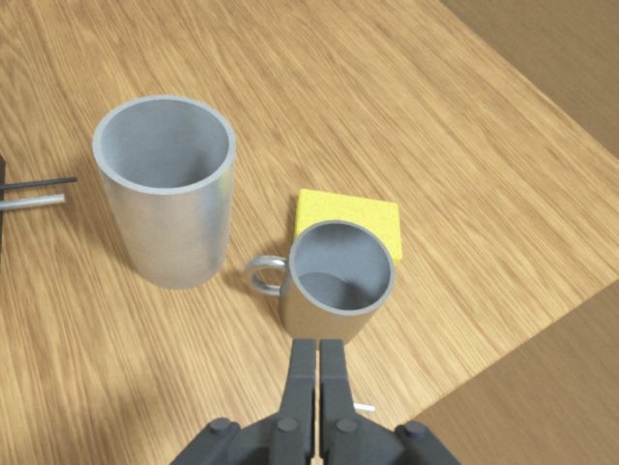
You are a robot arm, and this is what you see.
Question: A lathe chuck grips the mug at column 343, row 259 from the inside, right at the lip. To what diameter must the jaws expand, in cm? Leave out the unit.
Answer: 7

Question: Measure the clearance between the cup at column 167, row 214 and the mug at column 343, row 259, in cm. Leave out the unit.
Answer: 3

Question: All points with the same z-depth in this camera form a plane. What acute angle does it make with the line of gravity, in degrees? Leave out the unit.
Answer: 55

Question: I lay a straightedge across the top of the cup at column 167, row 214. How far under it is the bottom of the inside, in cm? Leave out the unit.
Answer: 13

